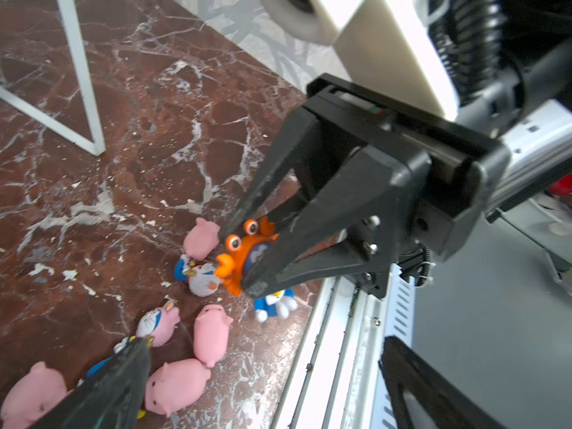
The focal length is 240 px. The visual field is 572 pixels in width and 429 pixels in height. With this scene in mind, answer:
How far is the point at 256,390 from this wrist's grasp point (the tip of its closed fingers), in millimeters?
163

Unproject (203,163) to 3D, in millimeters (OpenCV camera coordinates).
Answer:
(-116, -66, 326)

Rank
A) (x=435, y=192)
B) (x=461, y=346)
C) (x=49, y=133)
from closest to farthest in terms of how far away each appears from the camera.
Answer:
(x=435, y=192) < (x=49, y=133) < (x=461, y=346)

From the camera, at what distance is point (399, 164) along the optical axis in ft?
0.293

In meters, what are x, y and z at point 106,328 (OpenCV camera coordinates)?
(-0.154, 0.092, 0.194)

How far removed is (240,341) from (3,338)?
0.185 m

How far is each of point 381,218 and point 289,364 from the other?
0.203m

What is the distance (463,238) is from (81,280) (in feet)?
0.923

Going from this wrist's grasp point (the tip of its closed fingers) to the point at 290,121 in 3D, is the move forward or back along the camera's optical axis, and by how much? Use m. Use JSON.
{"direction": "forward", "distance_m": 0.032}

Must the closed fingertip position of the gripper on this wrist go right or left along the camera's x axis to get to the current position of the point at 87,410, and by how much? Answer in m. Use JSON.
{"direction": "left", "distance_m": 0.044}

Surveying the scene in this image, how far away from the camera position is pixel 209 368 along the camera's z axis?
21.3 centimetres

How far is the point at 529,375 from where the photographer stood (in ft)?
1.233

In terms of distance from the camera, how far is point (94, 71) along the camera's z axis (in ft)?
1.074

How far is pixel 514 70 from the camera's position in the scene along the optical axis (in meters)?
0.120

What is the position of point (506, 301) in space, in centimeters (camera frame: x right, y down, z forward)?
(37.1, 13.7, 44.4)

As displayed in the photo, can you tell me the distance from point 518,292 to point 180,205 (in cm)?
59.5

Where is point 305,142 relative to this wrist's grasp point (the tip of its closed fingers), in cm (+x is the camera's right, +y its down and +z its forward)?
(1.9, -8.5, 2.9)

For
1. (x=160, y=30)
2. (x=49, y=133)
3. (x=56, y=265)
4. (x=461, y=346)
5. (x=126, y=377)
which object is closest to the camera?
(x=126, y=377)

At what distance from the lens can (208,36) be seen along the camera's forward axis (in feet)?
1.651

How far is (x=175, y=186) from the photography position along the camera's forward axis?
0.950 ft

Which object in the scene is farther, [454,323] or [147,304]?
[454,323]

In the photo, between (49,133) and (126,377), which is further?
(49,133)

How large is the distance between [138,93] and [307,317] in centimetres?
37.7

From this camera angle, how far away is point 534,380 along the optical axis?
376mm

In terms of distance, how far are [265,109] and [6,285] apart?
0.409 m

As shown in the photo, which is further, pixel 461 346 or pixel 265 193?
pixel 461 346

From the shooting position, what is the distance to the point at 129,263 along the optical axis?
0.740 feet
